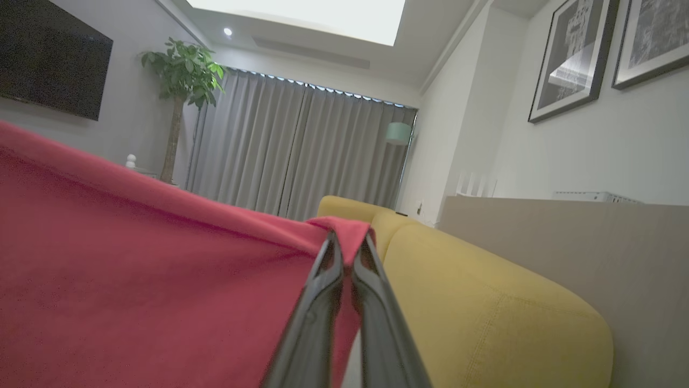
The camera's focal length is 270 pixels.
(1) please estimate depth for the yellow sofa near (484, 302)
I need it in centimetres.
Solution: 52 cm.
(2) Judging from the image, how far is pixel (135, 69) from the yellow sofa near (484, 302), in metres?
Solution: 3.46 m.
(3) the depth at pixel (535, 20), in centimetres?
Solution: 158 cm.
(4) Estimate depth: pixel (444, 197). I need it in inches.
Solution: 70 in.
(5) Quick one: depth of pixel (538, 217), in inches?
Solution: 33 in.
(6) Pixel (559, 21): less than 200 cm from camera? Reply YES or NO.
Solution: YES.
